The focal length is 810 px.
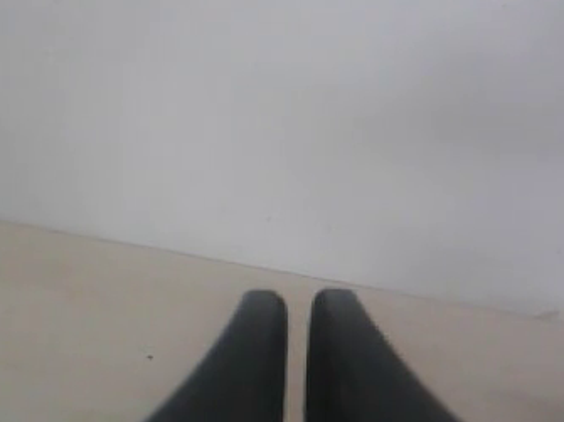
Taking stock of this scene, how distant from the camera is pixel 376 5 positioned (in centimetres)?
63.5

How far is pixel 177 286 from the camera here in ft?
2.15

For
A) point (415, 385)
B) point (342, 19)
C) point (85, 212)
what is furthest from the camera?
point (85, 212)

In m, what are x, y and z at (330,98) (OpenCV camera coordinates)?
(0.040, -0.093, 0.661)

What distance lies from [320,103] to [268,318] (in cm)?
56.8

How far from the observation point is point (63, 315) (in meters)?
0.58

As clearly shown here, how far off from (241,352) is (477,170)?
626 mm

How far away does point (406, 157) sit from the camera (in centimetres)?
68.5

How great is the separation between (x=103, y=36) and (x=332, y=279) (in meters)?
0.29

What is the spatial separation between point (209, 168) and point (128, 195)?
73 mm

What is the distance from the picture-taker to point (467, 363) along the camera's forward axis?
64.5 centimetres

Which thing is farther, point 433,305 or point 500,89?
point 433,305

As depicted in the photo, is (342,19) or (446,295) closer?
(342,19)

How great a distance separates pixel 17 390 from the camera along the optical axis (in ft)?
1.63

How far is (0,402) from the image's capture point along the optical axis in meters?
0.48

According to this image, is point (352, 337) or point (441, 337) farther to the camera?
point (441, 337)

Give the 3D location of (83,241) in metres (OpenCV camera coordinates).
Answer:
(-0.168, 0.025, 0.694)

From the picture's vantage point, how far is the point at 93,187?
27.19 inches

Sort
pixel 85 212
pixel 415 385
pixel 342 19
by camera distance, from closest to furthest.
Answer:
pixel 415 385 → pixel 342 19 → pixel 85 212

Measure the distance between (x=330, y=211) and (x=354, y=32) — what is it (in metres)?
0.16

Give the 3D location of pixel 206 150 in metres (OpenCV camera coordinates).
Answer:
(-0.064, -0.051, 0.678)

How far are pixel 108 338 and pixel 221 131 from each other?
0.20 m

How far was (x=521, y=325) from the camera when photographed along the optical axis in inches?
28.86
